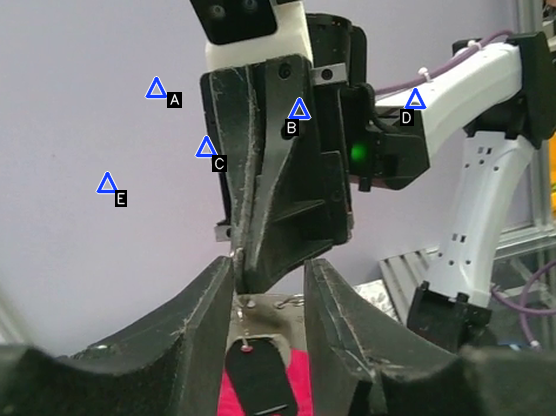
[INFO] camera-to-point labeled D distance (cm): 39.3
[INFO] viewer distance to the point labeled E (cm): 78.9
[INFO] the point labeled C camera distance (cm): 76.9
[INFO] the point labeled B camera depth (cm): 21.4
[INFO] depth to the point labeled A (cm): 72.6
